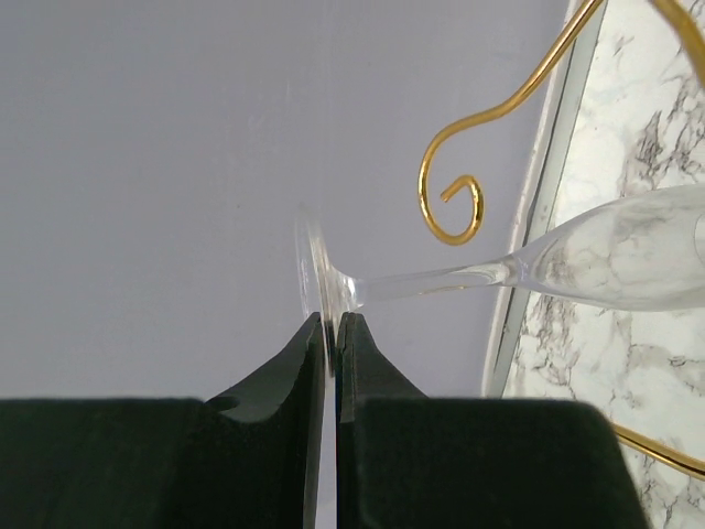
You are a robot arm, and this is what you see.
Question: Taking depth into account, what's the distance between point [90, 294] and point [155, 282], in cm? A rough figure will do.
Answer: 5 cm.

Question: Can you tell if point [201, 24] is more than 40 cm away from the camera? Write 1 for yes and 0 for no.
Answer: 0

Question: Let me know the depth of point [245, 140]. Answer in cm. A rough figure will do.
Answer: 32 cm.

